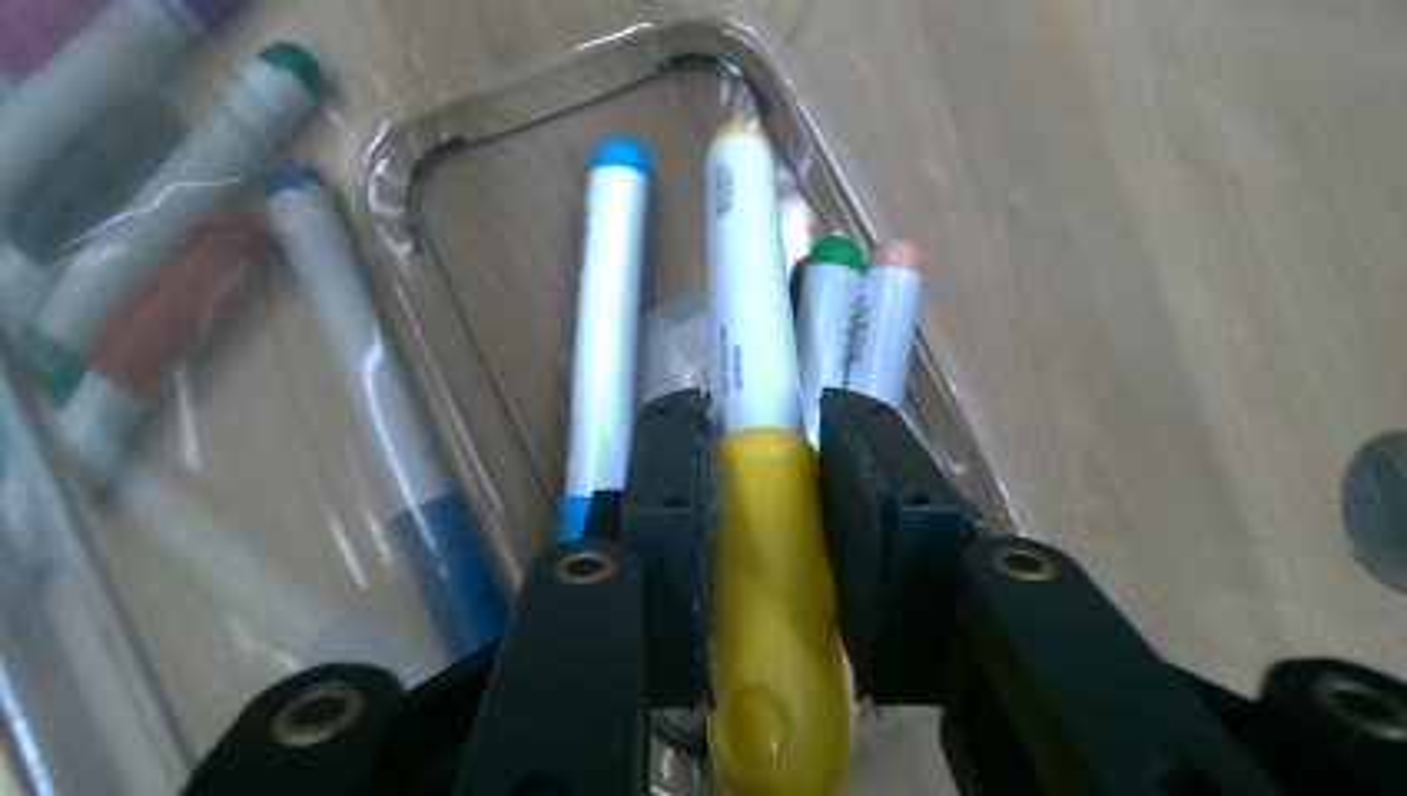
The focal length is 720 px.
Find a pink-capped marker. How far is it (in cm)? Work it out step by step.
Position in the image: (890, 300)
Opposite edges: (857, 315), (913, 325)
Apparent size = sqrt((913 - 857)**2 + (325 - 315)**2) = 57 px
Real size ~ 1.4 cm
Depth = focal length * real size / apparent size = 720 * 1.4 / 57 = 17.7 cm
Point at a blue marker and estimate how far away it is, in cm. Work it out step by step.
Position in the image: (618, 180)
Opposite edges: (577, 337), (636, 342)
Apparent size = sqrt((636 - 577)**2 + (342 - 337)**2) = 59 px
Real size ~ 1.4 cm
Depth = focal length * real size / apparent size = 720 * 1.4 / 59 = 17.1 cm
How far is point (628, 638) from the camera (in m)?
0.059
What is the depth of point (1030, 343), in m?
0.210
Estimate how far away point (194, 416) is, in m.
0.172
